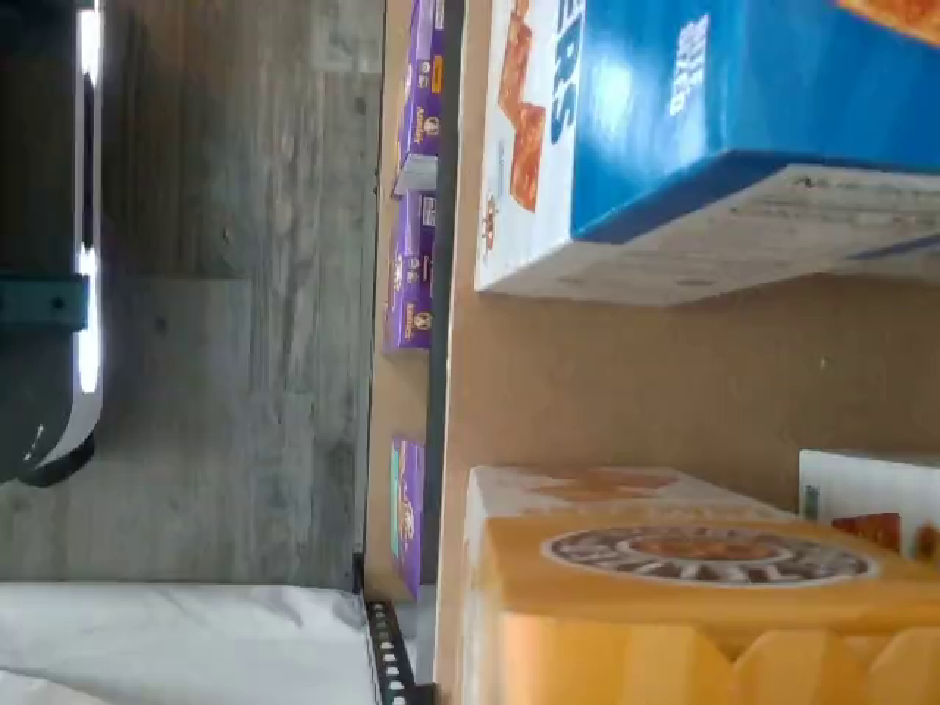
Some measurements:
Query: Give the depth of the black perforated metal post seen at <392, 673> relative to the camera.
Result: 730 mm, roughly.
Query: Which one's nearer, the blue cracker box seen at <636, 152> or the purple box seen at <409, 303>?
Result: That would be the blue cracker box.
